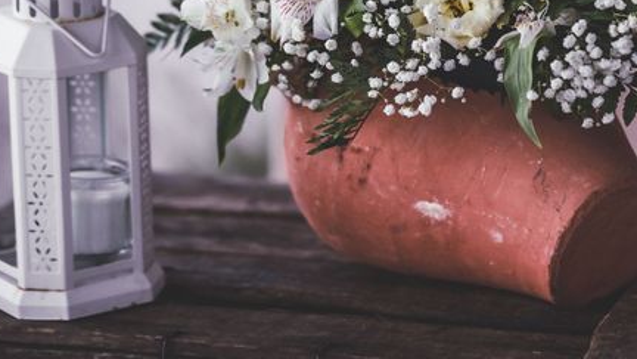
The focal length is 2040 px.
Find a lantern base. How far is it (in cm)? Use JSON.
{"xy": [67, 297], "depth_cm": 109.2}
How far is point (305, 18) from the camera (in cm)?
106.0
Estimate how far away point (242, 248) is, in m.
1.21
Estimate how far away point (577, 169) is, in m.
1.08
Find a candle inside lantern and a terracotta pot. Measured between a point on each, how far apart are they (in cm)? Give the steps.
Candle inside lantern: pixel (101, 206), depth ~ 111.1 cm
Terracotta pot: pixel (482, 200), depth ~ 109.8 cm
Difference across the image ~ 20.7 cm
Depth difference = 111.1 - 109.8 = 1.3 cm
Distance = sqrt(difference across the image**2 + depth difference**2) = sqrt(20.7**2 + 1.3**2) = 20.7 cm
